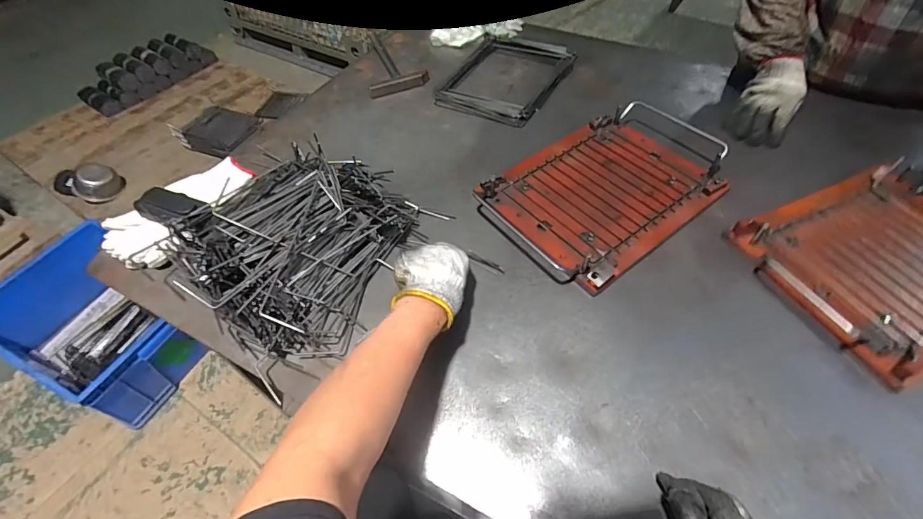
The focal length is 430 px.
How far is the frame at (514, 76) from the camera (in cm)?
85.6
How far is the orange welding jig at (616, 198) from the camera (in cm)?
64.1
